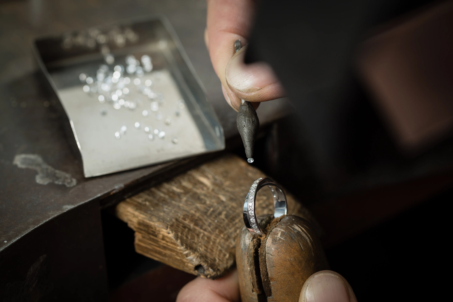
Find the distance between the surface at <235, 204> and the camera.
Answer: 24.2 cm
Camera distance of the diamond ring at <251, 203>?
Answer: 19.5 cm
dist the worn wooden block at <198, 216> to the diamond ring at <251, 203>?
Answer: 4.6 cm
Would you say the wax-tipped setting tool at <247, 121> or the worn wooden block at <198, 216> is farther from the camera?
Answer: The worn wooden block
